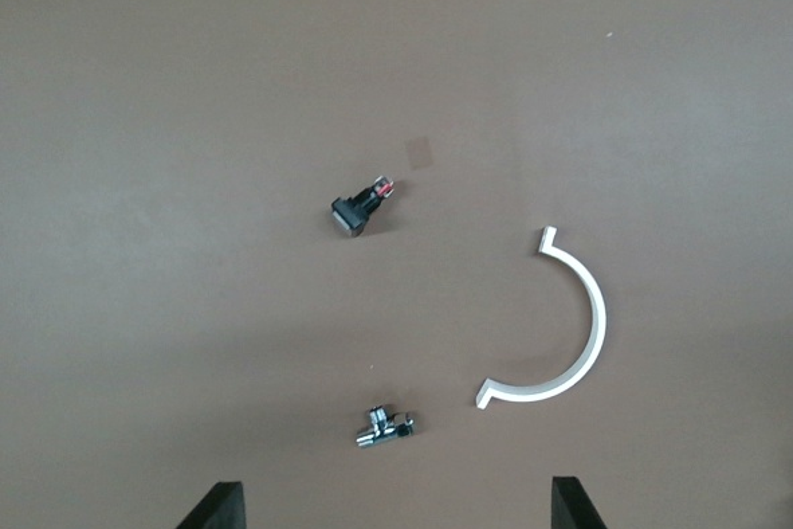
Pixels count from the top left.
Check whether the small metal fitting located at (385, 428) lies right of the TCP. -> Nope
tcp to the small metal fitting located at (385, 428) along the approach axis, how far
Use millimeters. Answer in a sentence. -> The gripper's remaining advance to be level with the small metal fitting located at (385, 428) is 367 millimeters.
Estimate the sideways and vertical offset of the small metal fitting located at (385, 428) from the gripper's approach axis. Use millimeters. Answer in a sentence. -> The sideways and vertical offset from the gripper's axis to the small metal fitting located at (385, 428) is 40 millimeters left and 110 millimeters down.
